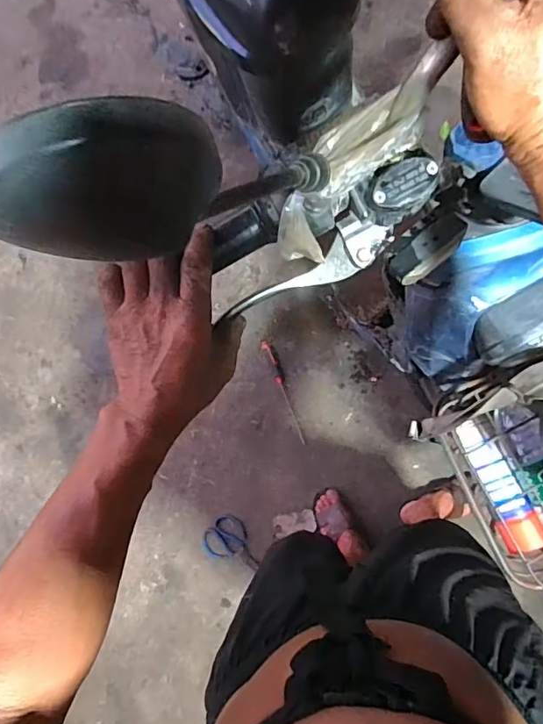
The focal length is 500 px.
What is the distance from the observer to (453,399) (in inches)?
24.67

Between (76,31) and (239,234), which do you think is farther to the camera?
(76,31)

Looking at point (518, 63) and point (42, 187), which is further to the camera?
point (518, 63)

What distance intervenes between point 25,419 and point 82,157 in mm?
1555

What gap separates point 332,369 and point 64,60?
132.3cm

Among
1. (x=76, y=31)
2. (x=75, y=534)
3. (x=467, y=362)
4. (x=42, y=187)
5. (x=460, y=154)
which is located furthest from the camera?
(x=76, y=31)

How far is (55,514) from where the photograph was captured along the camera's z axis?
0.33 metres

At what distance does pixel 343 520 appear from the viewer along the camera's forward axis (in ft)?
4.07

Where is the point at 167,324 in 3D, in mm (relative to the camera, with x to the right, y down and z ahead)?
(-70, -24, 347)

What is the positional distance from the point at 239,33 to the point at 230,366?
0.69 meters

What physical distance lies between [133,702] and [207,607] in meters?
0.36

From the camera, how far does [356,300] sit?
3.574 feet

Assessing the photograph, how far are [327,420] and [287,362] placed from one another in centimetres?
20.1

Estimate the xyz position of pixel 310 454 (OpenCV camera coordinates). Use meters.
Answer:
(0.110, 0.258, 1.323)

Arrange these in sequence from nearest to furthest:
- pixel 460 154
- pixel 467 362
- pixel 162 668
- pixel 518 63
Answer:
pixel 518 63, pixel 460 154, pixel 467 362, pixel 162 668

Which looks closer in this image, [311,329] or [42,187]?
[42,187]

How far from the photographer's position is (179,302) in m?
0.35

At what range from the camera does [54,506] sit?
1.103ft

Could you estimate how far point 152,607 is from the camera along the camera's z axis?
1.37 meters

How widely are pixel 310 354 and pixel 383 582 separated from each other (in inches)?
35.76

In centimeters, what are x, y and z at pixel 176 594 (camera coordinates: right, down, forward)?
(-26.0, 65.4, 134.5)

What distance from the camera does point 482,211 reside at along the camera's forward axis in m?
0.50

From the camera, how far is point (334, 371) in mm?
1376
